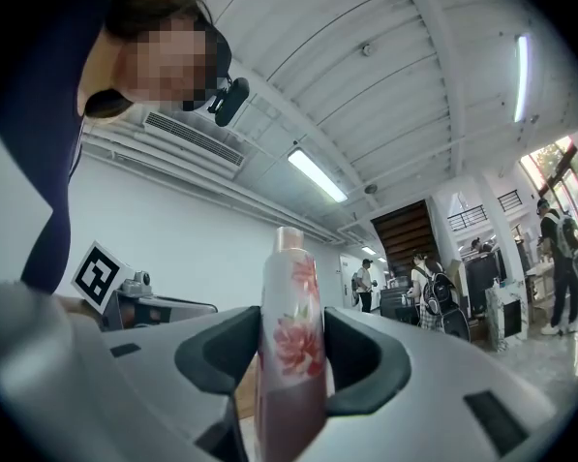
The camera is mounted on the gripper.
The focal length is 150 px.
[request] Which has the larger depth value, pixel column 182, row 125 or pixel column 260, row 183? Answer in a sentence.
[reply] In this photo, of pixel column 182, row 125 and pixel column 260, row 183, the more distant one is pixel column 260, row 183.
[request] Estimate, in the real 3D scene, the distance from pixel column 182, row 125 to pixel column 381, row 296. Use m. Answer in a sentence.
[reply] The distance separating pixel column 182, row 125 and pixel column 381, row 296 is roughly 4.03 m.
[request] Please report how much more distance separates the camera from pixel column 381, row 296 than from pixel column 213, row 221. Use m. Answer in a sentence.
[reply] Pixel column 381, row 296 sits deeper in the scene than pixel column 213, row 221, by 0.34 m.
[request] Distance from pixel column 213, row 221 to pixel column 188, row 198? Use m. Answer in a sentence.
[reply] Pixel column 188, row 198 and pixel column 213, row 221 sit about 0.51 m from each other.
